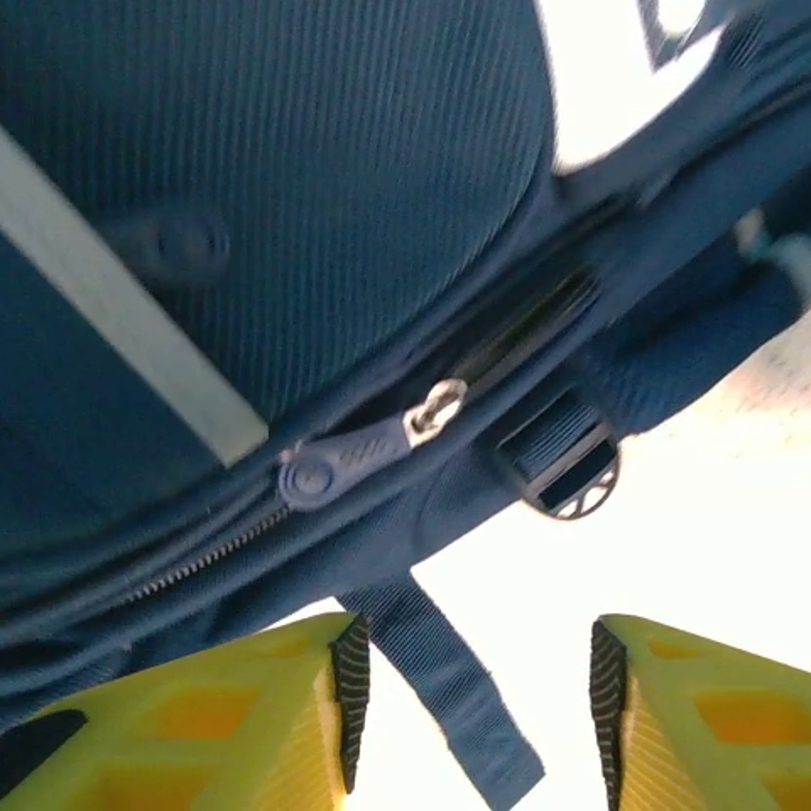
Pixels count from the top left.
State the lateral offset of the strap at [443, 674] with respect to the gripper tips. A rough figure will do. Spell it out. Left by one centimetre
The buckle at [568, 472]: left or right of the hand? Right
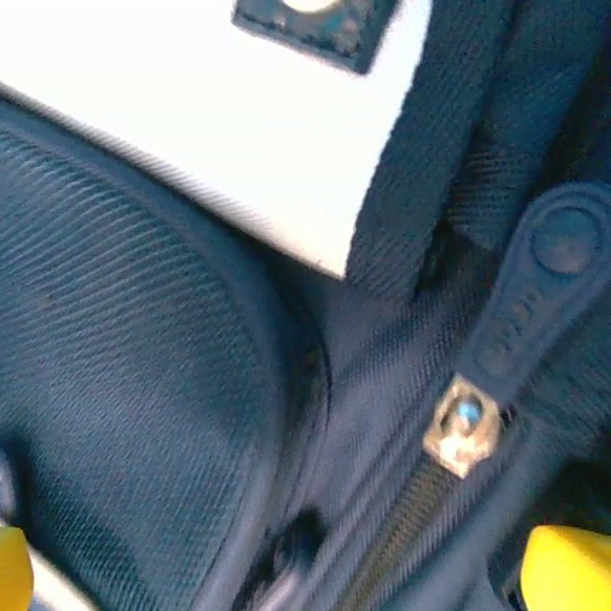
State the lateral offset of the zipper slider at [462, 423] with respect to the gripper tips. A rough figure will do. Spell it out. Right by three centimetres
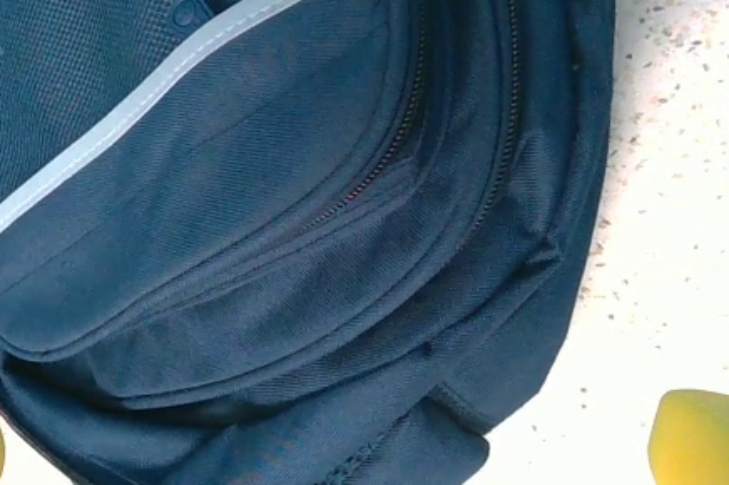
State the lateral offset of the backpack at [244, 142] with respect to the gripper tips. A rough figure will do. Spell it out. Left by two centimetres
